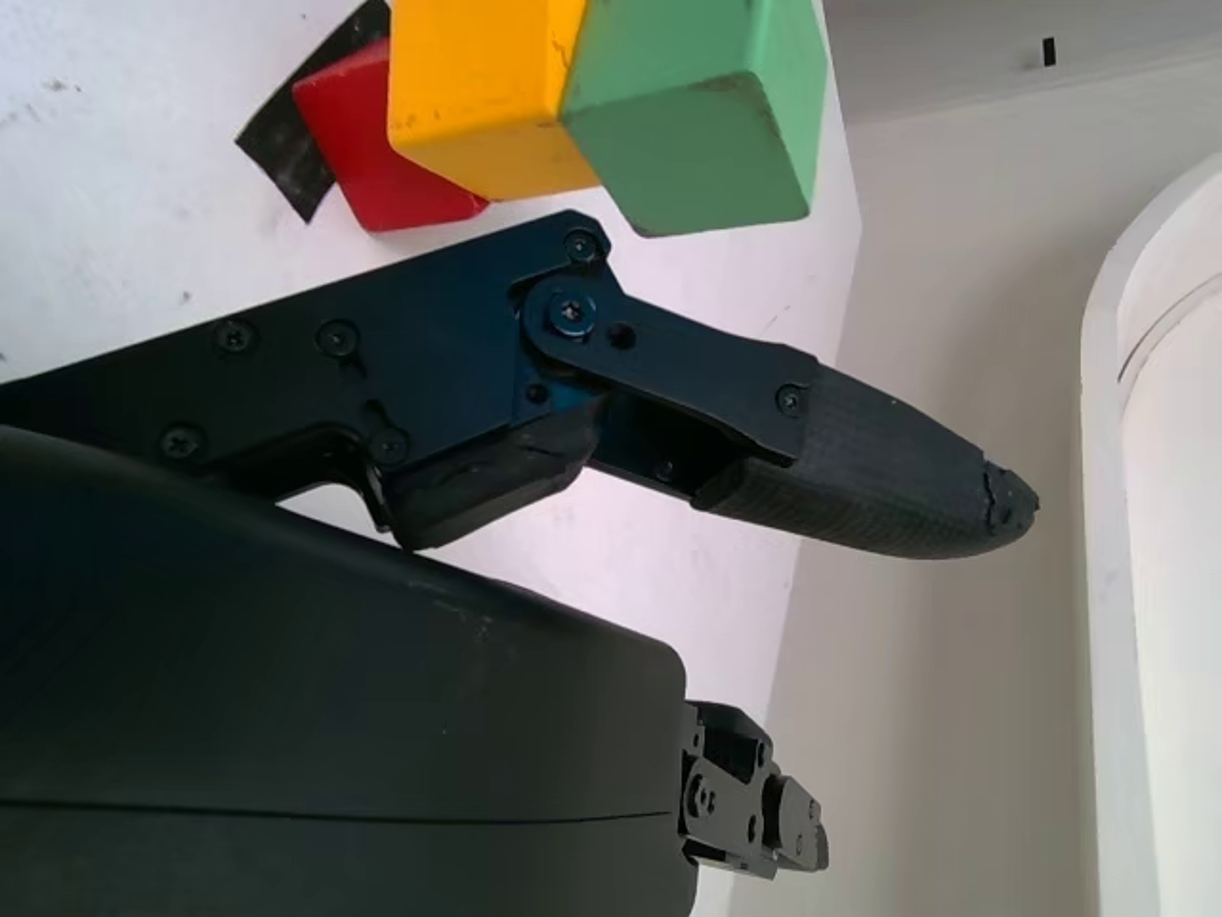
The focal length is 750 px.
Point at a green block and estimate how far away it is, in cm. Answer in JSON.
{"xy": [697, 107], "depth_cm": 15.7}
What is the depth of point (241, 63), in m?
0.205
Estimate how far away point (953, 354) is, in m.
0.850
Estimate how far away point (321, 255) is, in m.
0.229
